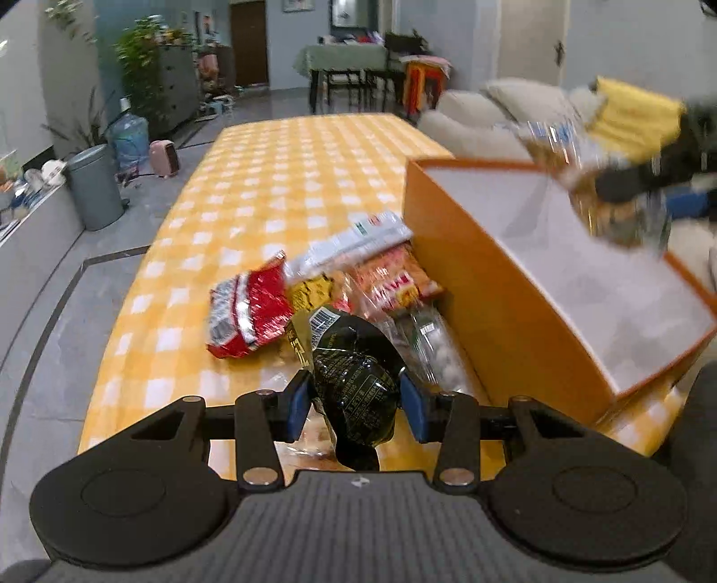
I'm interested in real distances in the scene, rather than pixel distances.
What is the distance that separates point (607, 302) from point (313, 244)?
364 mm

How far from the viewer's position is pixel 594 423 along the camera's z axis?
5.09 inches

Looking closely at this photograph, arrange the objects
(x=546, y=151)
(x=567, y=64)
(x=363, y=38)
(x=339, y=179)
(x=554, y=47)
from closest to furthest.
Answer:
(x=546, y=151) < (x=339, y=179) < (x=567, y=64) < (x=554, y=47) < (x=363, y=38)

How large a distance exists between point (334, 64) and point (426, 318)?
3.284 meters

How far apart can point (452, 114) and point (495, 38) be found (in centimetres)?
175.3

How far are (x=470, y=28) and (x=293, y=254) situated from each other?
2.802 meters

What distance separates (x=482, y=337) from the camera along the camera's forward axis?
23.4 centimetres

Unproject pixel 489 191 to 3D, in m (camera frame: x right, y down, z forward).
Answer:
(0.156, -0.130, 0.367)

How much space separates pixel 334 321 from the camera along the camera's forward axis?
153 mm

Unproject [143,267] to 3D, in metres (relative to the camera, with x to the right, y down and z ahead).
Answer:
(-0.286, -0.042, 0.374)

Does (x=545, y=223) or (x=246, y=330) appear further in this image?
(x=545, y=223)

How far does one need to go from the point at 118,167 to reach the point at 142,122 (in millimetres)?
387

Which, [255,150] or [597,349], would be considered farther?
[255,150]

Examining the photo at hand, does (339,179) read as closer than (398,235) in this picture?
No

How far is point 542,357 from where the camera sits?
168 mm

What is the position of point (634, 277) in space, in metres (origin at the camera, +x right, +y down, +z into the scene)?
(0.292, -0.023, 0.266)

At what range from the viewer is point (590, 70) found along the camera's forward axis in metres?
1.129

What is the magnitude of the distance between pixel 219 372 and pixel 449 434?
0.234m

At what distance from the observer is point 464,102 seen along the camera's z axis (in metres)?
1.071

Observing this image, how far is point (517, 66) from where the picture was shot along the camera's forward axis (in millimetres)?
2082

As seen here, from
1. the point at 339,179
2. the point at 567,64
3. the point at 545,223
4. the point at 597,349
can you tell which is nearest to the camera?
the point at 597,349

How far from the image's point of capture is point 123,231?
1255 mm

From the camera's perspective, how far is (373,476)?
0.199 feet
